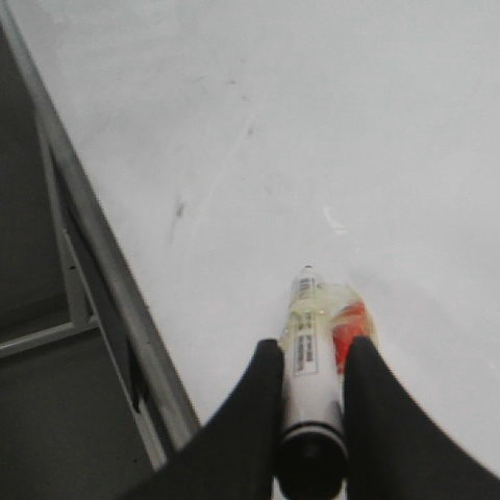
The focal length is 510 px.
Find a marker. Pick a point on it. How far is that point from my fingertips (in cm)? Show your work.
Where the fingertips would meet: pixel (323, 377), depth ≈ 11.7 cm
Marker: pixel (313, 452), depth ≈ 8.2 cm
Ahead = object depth - fingertip depth = 8.2 - 11.7 = -3.5 cm
Right of the fingertips ≈ -0.2 cm
Down from the fingertips ≈ 0.2 cm
Total distance = sqrt(ahead^2 + right^2 + down^2) = sqrt((-3.5)^2 + (-0.2)^2 + 0.2^2) = 3.5 cm
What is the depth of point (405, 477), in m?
0.065
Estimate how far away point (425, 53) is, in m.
0.305
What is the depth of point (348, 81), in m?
0.327
